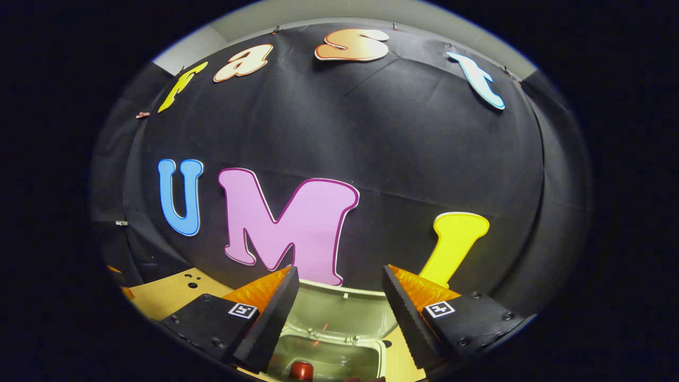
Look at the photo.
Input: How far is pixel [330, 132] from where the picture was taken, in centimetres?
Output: Around 31 cm
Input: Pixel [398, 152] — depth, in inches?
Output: Around 12 in
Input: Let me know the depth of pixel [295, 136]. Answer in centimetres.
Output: Around 32 cm
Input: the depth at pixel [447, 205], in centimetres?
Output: Around 30 cm
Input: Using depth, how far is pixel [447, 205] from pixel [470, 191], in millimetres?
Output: Around 70 mm
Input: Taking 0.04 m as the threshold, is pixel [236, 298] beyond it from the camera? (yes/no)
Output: Yes
